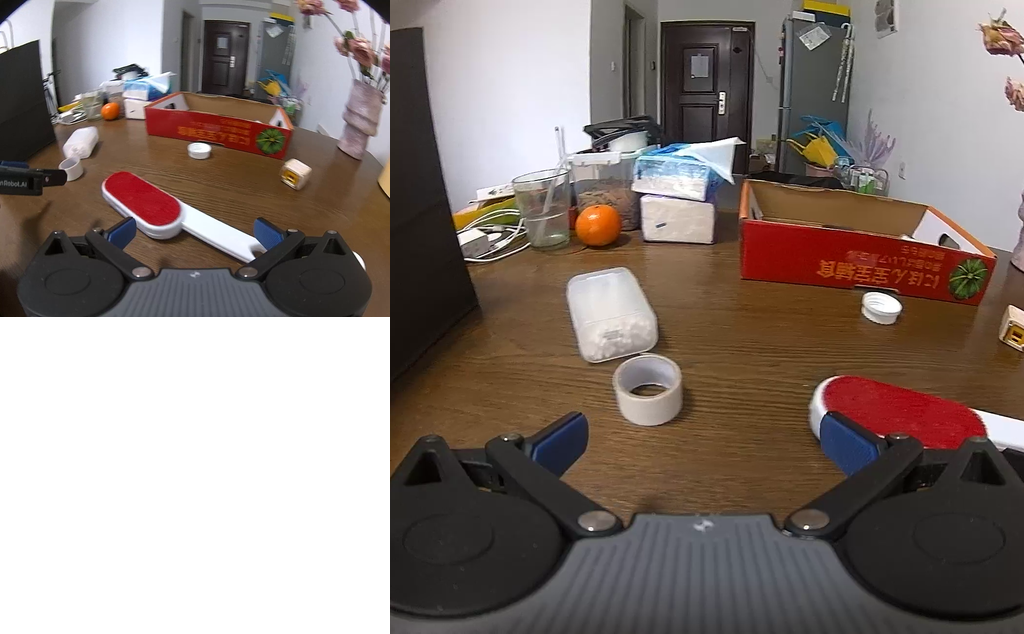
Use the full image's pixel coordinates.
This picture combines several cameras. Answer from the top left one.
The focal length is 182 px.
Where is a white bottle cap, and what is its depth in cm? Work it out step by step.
Position in the image: (199, 150)
Edges: (187, 150), (210, 151)
Size in the image = √((210 − 187)² + (151 − 150)²) = 23 px
Real size ≈ 4.4 cm
Distance = focal length × real size / size in the image = 182 × 4.4 / 23 = 34.8 cm
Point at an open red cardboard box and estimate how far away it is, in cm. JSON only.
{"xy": [219, 132], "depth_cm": 36.7}
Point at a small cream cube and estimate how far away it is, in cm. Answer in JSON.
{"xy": [295, 173], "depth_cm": 26.9}
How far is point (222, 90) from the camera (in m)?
4.37
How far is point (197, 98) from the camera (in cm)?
55.8
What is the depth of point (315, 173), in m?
0.32
